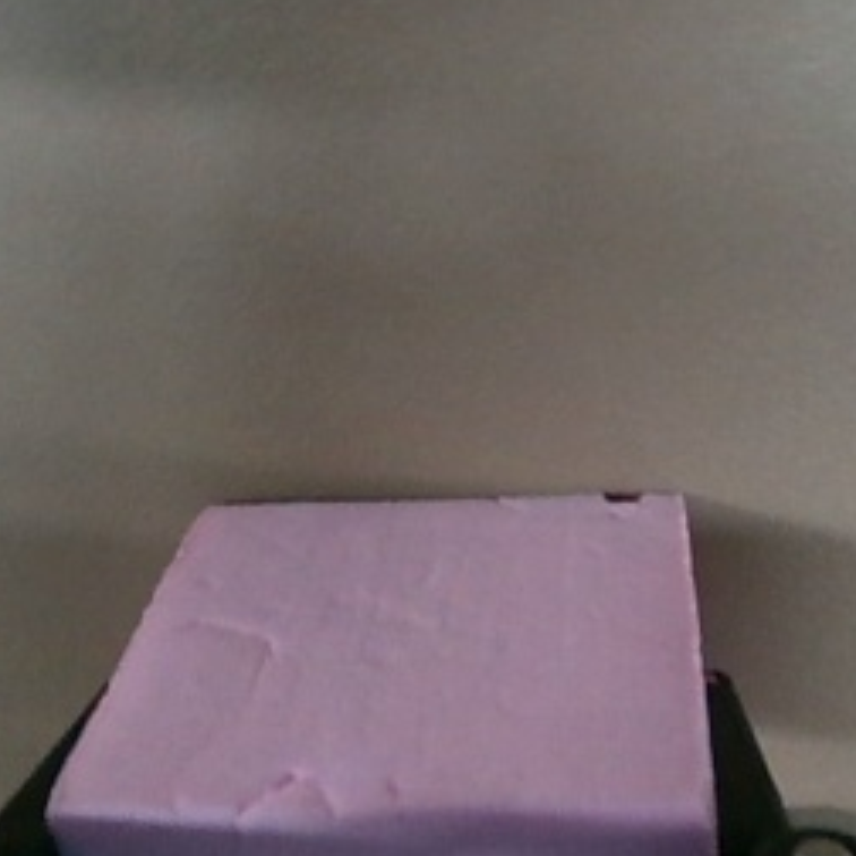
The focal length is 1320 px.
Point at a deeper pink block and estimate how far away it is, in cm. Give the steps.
Position in the image: (385, 782)
Edge pixels: (62, 772), (711, 772)
Span in the image = 711 - 62 = 649 px
True span ≈ 6.0 cm
Distance = focal length · true span / span in the image = 1320 · 6.0 / 649 = 12.2 cm
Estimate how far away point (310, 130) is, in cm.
15.6
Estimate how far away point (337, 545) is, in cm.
15.8
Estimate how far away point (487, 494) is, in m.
0.166
